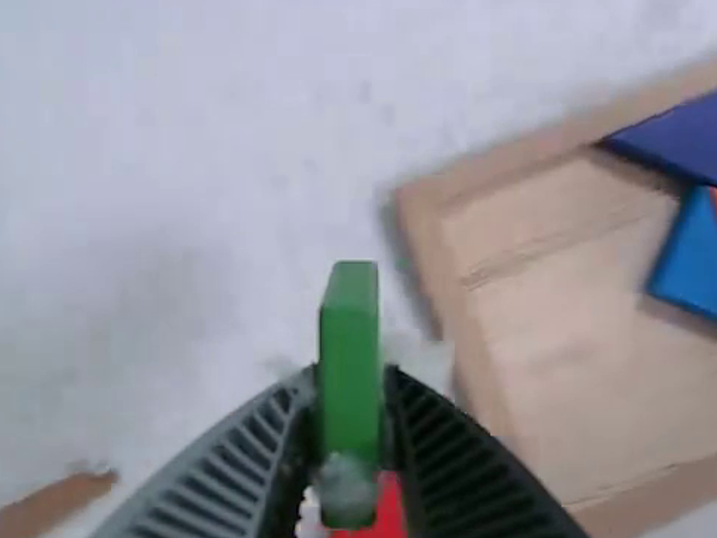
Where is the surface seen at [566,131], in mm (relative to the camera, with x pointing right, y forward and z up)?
(59, 189, 39)

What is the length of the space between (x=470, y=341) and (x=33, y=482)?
13.5 centimetres

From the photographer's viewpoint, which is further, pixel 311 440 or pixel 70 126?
pixel 70 126

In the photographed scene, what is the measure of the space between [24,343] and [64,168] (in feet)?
0.173

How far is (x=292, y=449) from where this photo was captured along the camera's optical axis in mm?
103

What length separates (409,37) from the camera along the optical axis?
0.197m

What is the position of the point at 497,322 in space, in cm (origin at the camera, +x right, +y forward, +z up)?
(4.0, 19.4, -1.6)

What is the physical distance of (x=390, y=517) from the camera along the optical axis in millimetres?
190

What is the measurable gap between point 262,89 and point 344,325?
0.374ft

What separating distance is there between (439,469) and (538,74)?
13.5 centimetres

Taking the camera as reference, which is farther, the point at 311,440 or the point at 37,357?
the point at 37,357

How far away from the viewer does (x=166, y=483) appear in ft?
0.308

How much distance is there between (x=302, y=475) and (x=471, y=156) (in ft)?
0.389

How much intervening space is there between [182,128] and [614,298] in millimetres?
135

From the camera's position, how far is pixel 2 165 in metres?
0.200

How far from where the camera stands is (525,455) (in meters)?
0.193

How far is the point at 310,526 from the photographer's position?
0.197 meters

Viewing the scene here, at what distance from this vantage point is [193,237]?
19.8 centimetres

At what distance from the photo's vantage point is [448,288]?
0.639ft

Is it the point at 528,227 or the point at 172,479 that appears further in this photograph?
the point at 528,227

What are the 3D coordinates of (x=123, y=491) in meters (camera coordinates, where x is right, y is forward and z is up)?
(-0.070, 0.200, -0.066)
